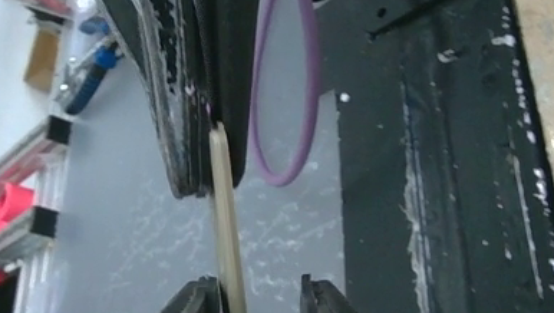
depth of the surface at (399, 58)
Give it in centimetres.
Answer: About 34.2 centimetres.
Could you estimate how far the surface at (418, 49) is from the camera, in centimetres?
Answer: About 33.5 centimetres.
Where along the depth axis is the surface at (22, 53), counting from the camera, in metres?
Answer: About 2.715 metres.
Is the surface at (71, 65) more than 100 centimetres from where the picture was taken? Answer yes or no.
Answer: No.
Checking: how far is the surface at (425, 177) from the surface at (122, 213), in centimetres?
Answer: About 31.5 centimetres.
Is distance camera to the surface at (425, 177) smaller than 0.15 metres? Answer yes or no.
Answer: No.
